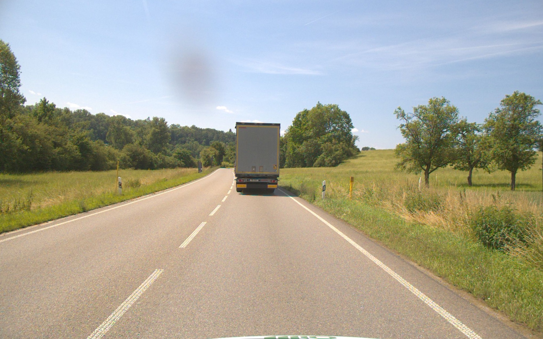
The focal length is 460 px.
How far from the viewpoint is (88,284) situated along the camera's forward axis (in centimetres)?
597

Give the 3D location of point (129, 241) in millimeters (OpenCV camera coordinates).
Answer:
(-2948, 1449, 9225)

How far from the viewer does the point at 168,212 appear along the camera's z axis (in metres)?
15.4

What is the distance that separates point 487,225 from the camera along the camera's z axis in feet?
28.1

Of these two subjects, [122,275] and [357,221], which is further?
[357,221]

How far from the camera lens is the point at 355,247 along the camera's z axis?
9.06 meters

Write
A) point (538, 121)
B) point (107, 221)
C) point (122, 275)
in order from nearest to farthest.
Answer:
point (122, 275)
point (107, 221)
point (538, 121)

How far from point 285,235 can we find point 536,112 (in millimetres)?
24538

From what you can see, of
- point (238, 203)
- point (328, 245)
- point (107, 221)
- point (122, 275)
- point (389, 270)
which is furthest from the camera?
point (238, 203)

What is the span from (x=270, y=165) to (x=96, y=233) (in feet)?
52.0

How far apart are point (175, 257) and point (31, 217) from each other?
254 inches

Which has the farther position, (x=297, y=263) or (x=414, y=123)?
(x=414, y=123)

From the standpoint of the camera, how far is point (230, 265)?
731 centimetres

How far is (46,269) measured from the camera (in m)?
6.70

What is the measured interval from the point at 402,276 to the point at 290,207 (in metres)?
11.4

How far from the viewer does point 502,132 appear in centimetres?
2956

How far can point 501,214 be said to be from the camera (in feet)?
27.2

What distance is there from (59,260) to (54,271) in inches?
26.7

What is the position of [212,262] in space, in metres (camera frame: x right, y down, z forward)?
(-1.03, 1.48, 7.42)

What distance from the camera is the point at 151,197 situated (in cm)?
2228

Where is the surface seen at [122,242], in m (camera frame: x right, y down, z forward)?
(-3.11, 1.46, 9.27)

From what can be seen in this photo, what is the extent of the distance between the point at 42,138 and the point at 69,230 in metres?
58.8

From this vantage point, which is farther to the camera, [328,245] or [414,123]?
[414,123]
